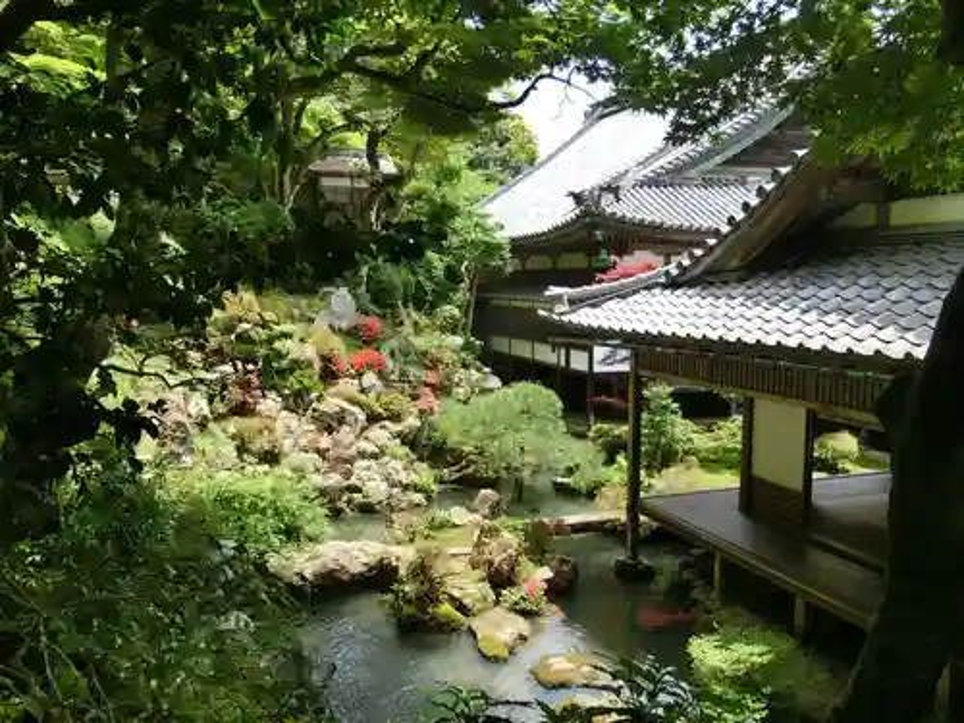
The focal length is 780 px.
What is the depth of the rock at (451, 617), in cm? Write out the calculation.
Edges: (435, 605), (462, 629)
Real size ≈ 34.8 cm
Size in pixels = sqrt((462 - 435)^2 + (629 - 605)^2) = 36 px
Depth = focal length * real size / size in pixels = 780 * 34.8 / 36 = 754.0 cm
